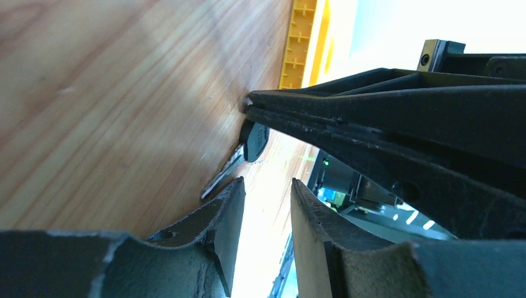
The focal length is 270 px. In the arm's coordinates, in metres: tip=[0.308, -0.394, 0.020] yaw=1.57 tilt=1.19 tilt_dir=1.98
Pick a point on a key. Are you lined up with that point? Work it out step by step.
Key: pixel (254, 130)
Spot straight below the gripper: (241, 176)
Gap right in the image ≈ 0.005 m
Gap up in the image ≈ 0.028 m
Image right, in the arm's axes = (cos(yaw), sin(yaw)) = (cos(1.57), sin(1.57)) = (0.001, 1.000)
Image up, in the arm's axes = (-sin(yaw), cos(yaw)) = (-1.000, 0.001)
Move = gap right × image right + gap up × image up = 0.005 × (0.001, 1.000) + 0.028 × (-1.000, 0.001) = (-0.028, 0.005) m
New position = tip + move = (0.308, -0.394) + (-0.028, 0.005) = (0.280, -0.389) m
Distance to move = √((-0.028)² + 0.005²) = 0.028 m
Lined up (within 0.02 m)? 0.028 ≥ 0.02, so no
